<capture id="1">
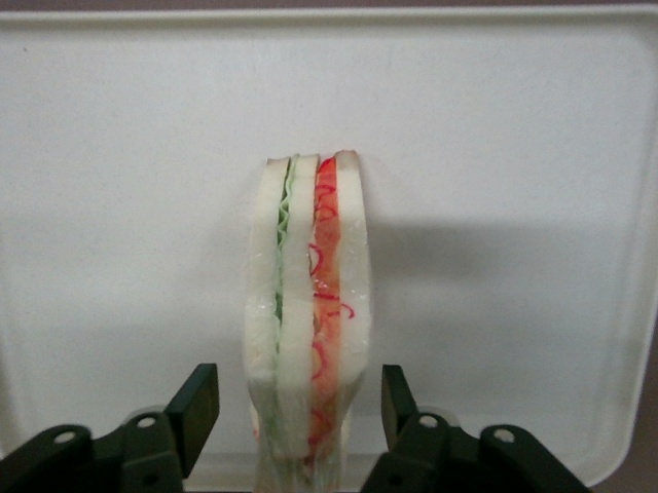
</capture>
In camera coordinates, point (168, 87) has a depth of eight inches.
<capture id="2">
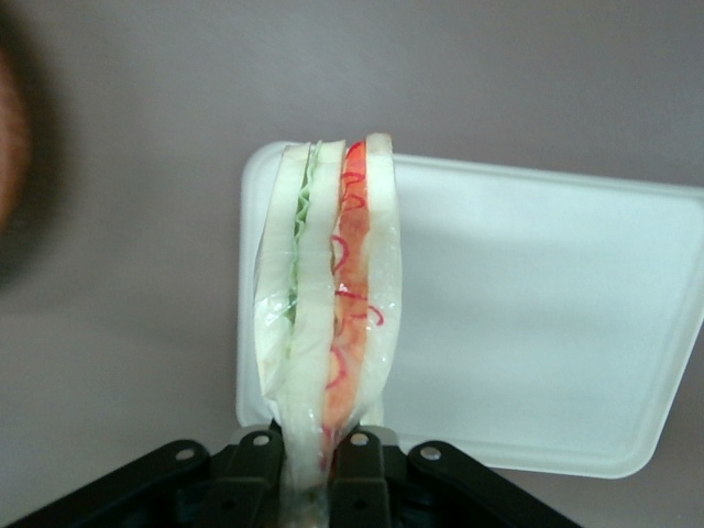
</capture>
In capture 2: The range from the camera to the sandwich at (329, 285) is six inches.
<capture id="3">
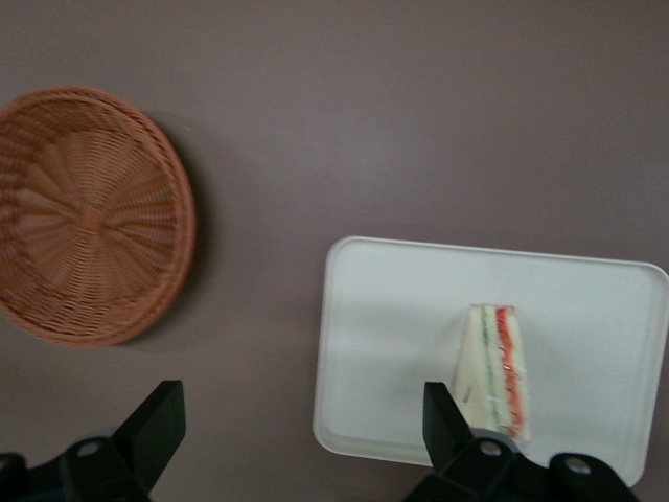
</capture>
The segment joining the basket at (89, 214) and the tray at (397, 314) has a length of fifteen inches.
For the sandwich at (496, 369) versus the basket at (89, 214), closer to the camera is the sandwich.
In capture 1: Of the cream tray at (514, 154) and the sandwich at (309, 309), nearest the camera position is the sandwich.
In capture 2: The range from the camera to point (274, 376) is five inches.
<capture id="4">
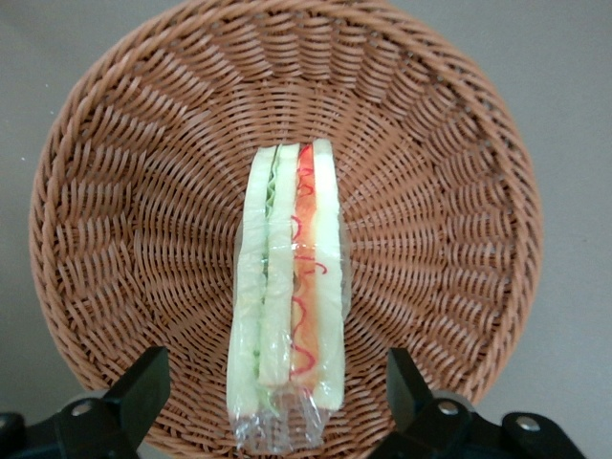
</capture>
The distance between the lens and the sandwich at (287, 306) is six inches.
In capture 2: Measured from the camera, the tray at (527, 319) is fourteen inches away.
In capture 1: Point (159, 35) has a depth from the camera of eight inches.
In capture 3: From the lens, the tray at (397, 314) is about nineteen inches away.
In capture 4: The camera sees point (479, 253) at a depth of nine inches.
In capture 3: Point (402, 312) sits nineteen inches from the camera.
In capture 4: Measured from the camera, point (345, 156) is nine inches away.
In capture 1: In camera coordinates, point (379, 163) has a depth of eight inches.
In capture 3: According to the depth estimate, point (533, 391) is eighteen inches from the camera.
